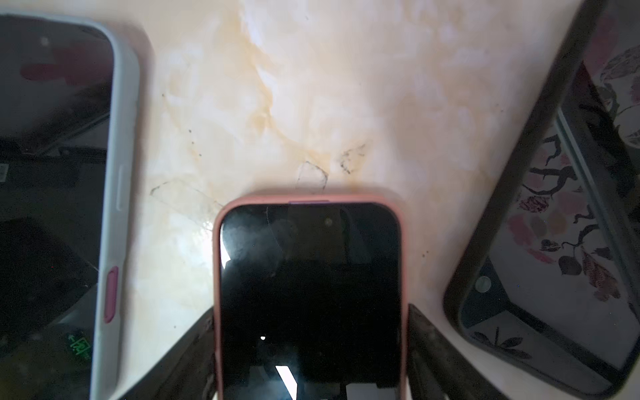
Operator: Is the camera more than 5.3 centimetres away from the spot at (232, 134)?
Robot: Yes
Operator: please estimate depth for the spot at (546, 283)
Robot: 8.8 centimetres
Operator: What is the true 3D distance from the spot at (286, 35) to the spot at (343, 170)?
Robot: 5.8 centimetres
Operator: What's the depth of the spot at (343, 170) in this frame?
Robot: 9.5 centimetres
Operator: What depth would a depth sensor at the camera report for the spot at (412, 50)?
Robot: 9.4 centimetres
